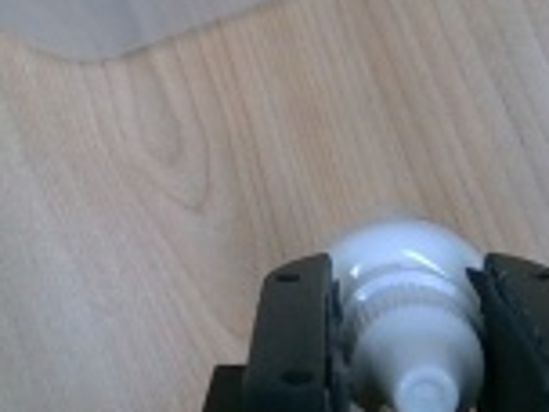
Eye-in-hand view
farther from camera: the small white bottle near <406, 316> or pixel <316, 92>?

It's pixel <316, 92>.

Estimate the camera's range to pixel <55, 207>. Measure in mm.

Estimated at 208 millimeters.

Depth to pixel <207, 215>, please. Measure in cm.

Roughly 20.7 centimeters from the viewpoint.

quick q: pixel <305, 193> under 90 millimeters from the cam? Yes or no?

no

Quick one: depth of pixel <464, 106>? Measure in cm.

The depth is 20.3 centimeters.

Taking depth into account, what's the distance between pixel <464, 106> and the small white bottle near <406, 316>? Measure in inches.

Somewhere around 4.8 inches.

